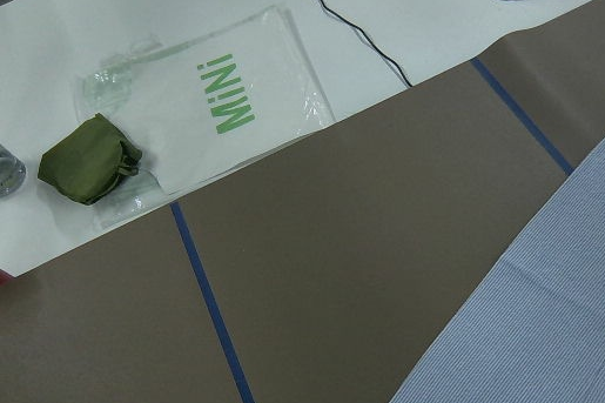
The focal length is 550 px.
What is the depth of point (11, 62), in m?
0.933
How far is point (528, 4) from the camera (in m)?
0.853
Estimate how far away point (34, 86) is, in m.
0.899
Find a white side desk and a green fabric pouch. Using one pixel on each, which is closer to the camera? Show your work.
White side desk: pixel (410, 15), depth ≈ 87.1 cm
Green fabric pouch: pixel (89, 158), depth ≈ 75.7 cm
Comparison: 75.7 < 87.1
Closer to the camera: green fabric pouch
